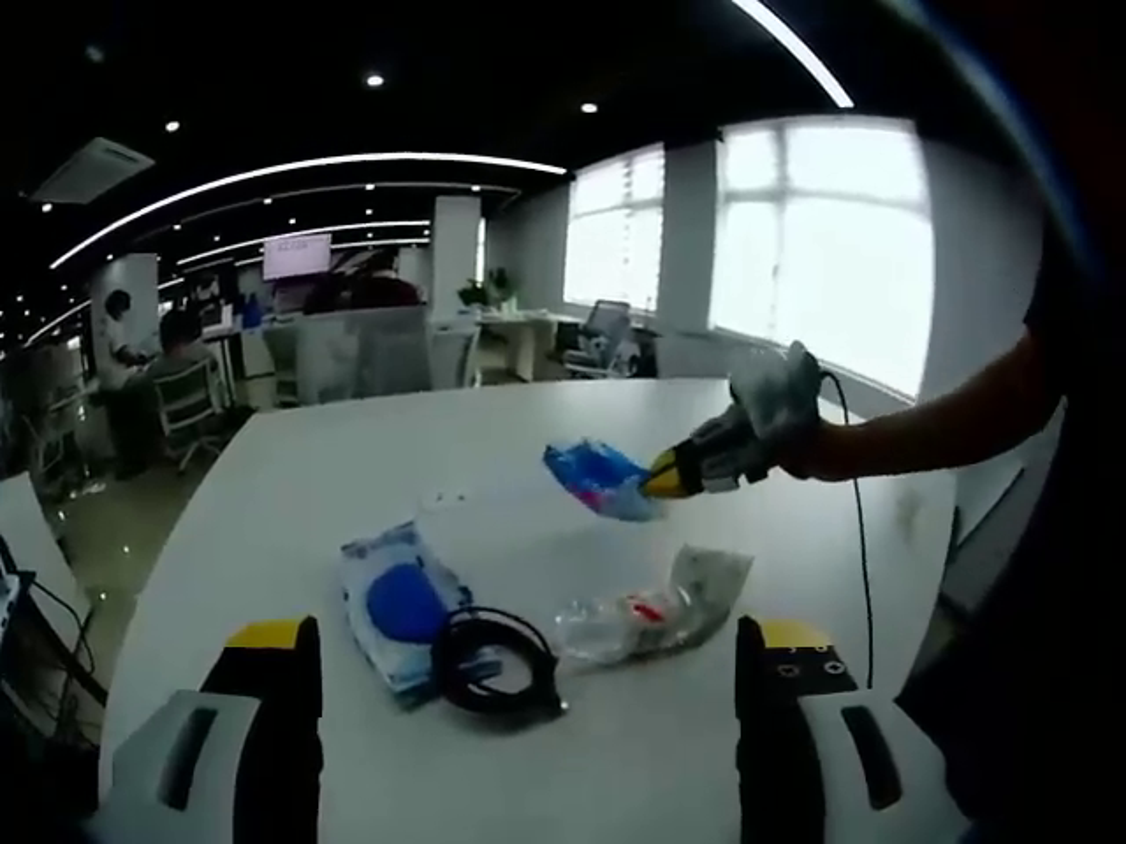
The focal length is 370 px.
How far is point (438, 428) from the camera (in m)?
0.75
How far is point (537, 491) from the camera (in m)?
0.56
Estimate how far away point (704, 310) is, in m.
2.52
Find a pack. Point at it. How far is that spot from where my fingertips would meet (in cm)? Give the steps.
Where the fingertips would meet: pixel (542, 587), depth: about 12.4 cm
Pack: pixel (590, 475), depth: about 39.8 cm
Ahead = object depth - fingertip depth = 39.8 - 12.4 = 27.4 cm
Right of the fingertips: about 4.6 cm
Down from the fingertips: about -1.6 cm
Straight-line distance = sqrt(ahead^2 + right^2 + down^2) = sqrt(27.4^2 + 4.6^2 + (-1.6)^2) = 27.8 cm
